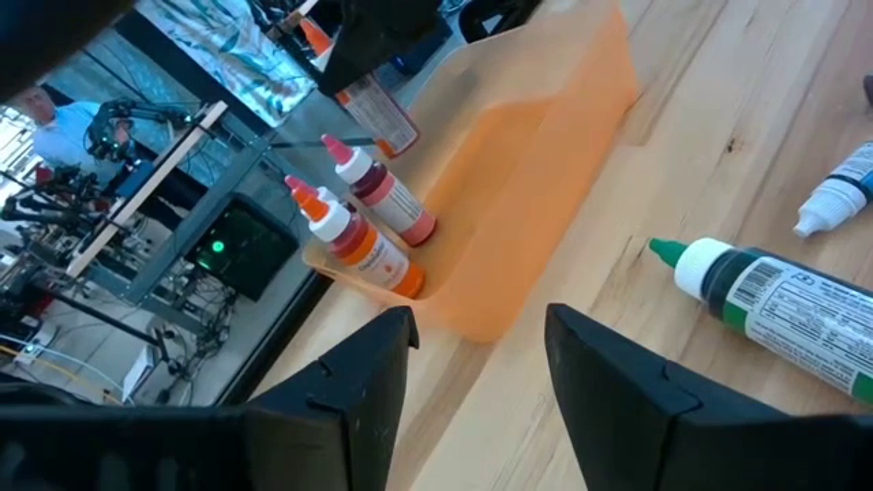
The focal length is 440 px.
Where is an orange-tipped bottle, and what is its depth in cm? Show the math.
Position in the image: (368, 253)
Opposite edges: (297, 192), (416, 294)
Size in pixels = √((416 - 297)² + (294 - 192)²) = 157 px
Physical size ≈ 11.6 cm
Distance from the camera = focal length · physical size / size in pixels = 440 · 11.6 / 157 = 32.5 cm
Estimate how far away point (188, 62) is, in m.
3.752
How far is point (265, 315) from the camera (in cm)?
246.4
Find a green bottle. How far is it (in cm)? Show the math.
Position in the image: (795, 308)
Opposite edges: (752, 338), (793, 263)
Size in pixels = √((793 - 752)² + (338 - 263)²) = 85 px
Physical size ≈ 3.2 cm
Distance from the camera = focal length · physical size / size in pixels = 440 · 3.2 / 85 = 16.6 cm
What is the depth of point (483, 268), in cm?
24.0
